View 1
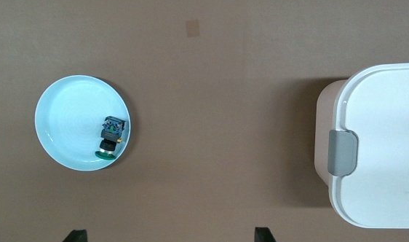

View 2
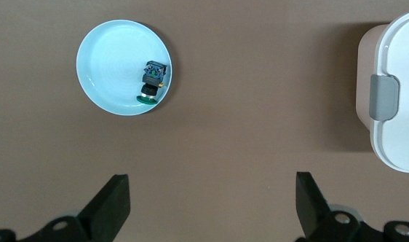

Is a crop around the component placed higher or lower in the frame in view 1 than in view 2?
lower
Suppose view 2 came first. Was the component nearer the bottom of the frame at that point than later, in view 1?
no
